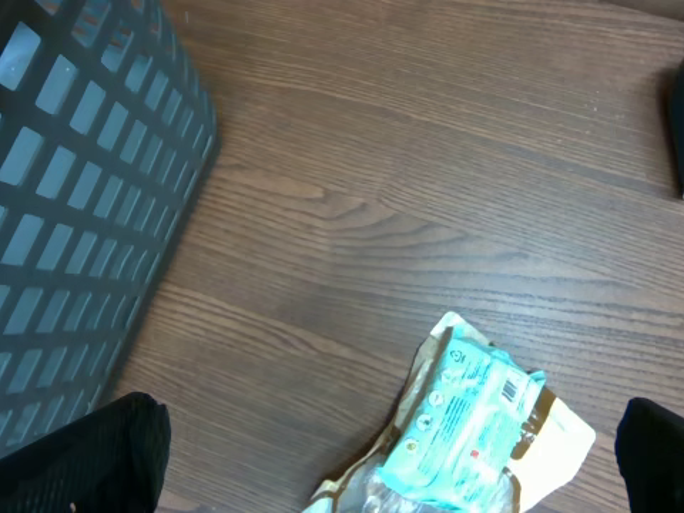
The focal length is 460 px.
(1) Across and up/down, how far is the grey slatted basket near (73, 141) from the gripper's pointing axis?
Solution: 0.157m to the left, 0.023m up
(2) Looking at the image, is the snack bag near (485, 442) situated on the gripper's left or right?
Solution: Right
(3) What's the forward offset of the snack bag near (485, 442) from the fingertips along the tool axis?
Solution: ~0.170m
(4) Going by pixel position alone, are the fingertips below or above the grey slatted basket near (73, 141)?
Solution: Below
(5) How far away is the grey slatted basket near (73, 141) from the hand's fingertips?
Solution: ~0.227m
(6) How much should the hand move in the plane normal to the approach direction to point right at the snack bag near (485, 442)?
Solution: 0.073m to the right, 0.194m down
